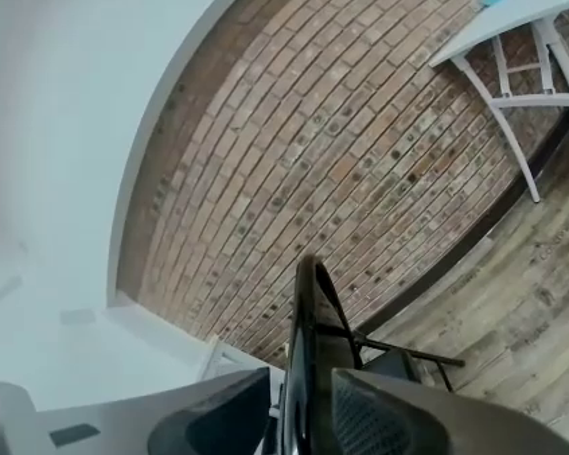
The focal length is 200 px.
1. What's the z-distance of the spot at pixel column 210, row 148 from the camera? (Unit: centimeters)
76.3 centimeters
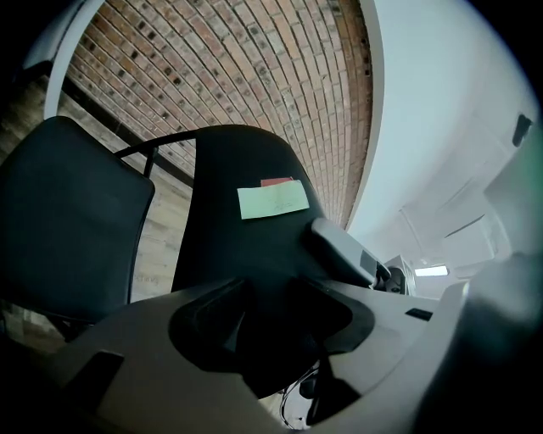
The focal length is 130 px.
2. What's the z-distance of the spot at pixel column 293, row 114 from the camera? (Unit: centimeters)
60.1 centimeters
